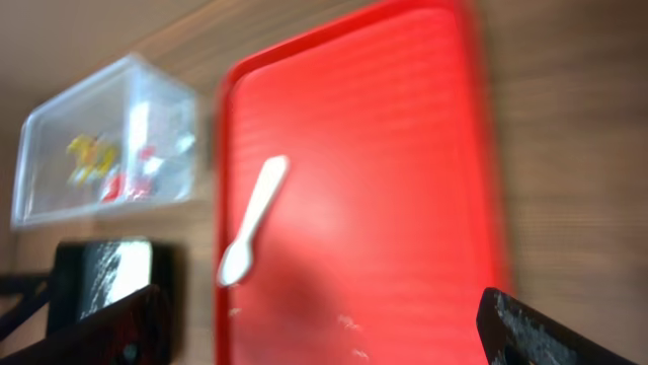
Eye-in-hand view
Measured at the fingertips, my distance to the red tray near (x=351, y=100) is 11 inches.
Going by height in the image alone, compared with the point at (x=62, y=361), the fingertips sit higher.
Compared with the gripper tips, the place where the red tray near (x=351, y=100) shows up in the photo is higher.
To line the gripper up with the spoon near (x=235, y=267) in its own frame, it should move 4 inches to the left and 7 inches down.
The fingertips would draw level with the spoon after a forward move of 9 inches.
